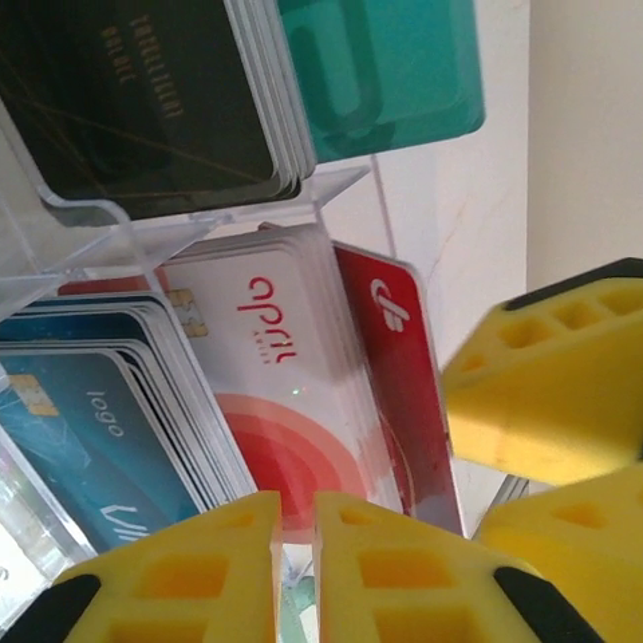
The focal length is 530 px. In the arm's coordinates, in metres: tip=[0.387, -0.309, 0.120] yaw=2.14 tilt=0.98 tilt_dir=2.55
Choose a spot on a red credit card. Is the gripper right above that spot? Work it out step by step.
Red credit card: pixel (385, 288)
Spot straight below the gripper: (196, 482)
Gap right in the image ≈ 0.017 m
Gap up in the image ≈ 0.040 m
Image right, in the arm's axes = (cos(yaw), sin(yaw)) = (cos(2.14), sin(2.14)) = (-0.539, 0.842)
Image up, in the arm's axes = (-sin(yaw), cos(yaw)) = (-0.842, -0.539)
Move = gap right × image right + gap up × image up = 0.017 × (-0.539, 0.842) + 0.040 × (-0.842, -0.539) = (-0.043, -0.007) m
New position = tip + move = (0.387, -0.309) + (-0.043, -0.007) = (0.344, -0.316) m
Distance to move = √((-0.043)² + (-0.007)²) = 0.044 m
Lined up (within 0.02 m)? 0.044 ≥ 0.02, so no
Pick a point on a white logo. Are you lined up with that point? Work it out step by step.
White logo: pixel (397, 315)
Spot straight below the gripper: (196, 482)
Gap right in the image ≈ 0.020 m
Gap up in the image ≈ 0.035 m
Image right, in the arm's axes = (cos(yaw), sin(yaw)) = (cos(2.14), sin(2.14)) = (-0.539, 0.842)
Image up, in the arm's axes = (-sin(yaw), cos(yaw)) = (-0.842, -0.539)
Move = gap right × image right + gap up × image up = 0.020 × (-0.539, 0.842) + 0.035 × (-0.842, -0.539) = (-0.040, -0.002) m
New position = tip + move = (0.387, -0.309) + (-0.040, -0.002) = (0.347, -0.311) m
Distance to move = √((-0.040)² + (-0.002)²) = 0.040 m
Lined up (within 0.02 m)? 0.040 ≥ 0.02, so no
